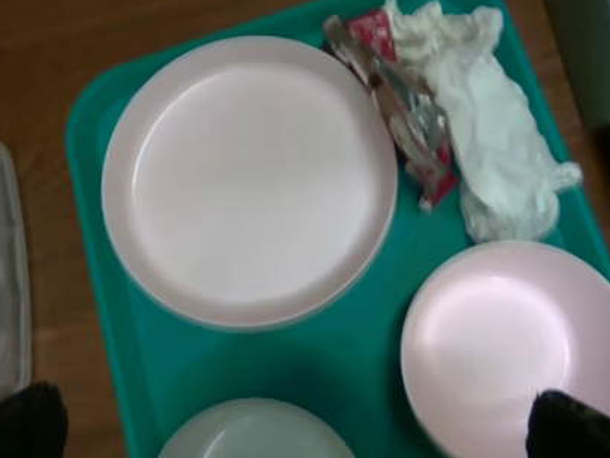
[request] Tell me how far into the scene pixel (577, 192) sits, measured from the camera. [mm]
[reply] 289 mm.
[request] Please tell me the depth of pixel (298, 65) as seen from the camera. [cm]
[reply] 31.7 cm.
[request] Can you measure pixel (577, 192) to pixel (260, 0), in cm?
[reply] 24.6 cm.
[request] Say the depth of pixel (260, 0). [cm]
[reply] 34.7 cm.
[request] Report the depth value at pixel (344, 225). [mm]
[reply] 306 mm.
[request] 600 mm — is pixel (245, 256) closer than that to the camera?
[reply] Yes.
